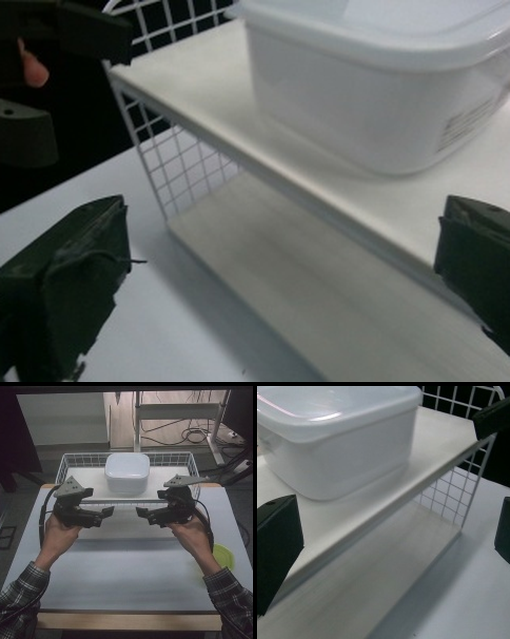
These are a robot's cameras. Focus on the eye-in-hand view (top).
How far is pixel (505,276) from the container seen at (385,82)?
A: 43 millimetres
B: 80 millimetres
C: 148 millimetres
D: 23 millimetres
Answer: B: 80 millimetres
Compared with pixel (308,61), is the container seen at (385,82) farther from the camera?
A: Yes
B: No
Answer: B: No
Calculate the distance from pixel (452,346) to pixel (308,61).
A: 518 millimetres
B: 263 millimetres
Answer: B: 263 millimetres
Can you estimate how far pixel (419,71) is from pixel (325,282)?
A: 535 millimetres
B: 252 millimetres
Answer: B: 252 millimetres
